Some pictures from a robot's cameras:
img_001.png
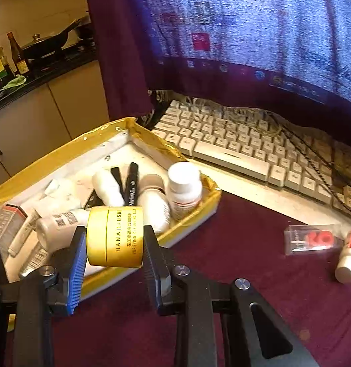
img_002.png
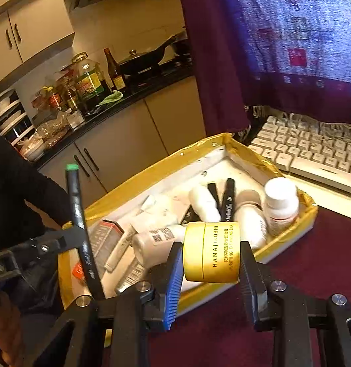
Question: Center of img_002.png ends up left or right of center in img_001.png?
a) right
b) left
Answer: b) left

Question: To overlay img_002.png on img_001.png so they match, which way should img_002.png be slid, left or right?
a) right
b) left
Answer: b) left

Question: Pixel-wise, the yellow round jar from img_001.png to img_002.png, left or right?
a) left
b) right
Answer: b) right

